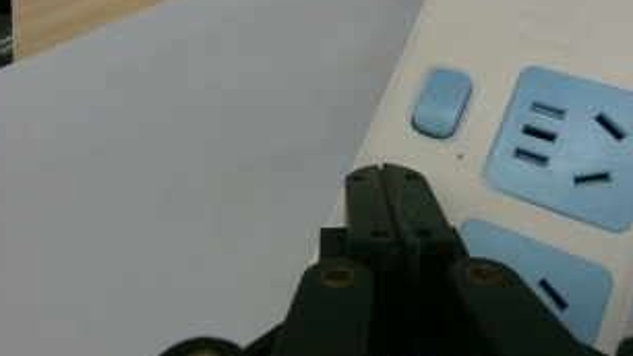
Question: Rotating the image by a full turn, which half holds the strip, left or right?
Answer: right

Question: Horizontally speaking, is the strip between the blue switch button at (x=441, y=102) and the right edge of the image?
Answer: yes

